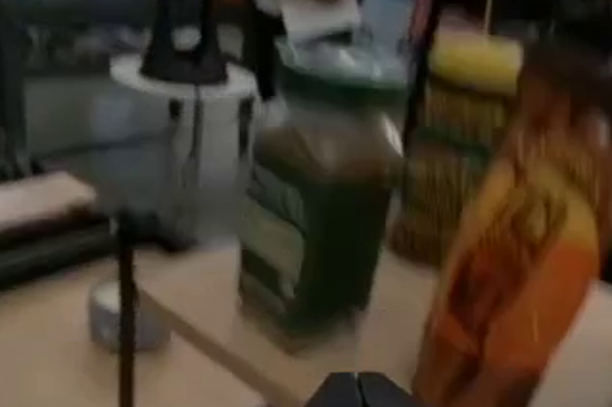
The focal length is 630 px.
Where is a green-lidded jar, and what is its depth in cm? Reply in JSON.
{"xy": [317, 202], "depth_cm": 20.9}
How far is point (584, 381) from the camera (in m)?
0.258
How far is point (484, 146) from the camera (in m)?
0.282
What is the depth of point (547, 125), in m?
0.187
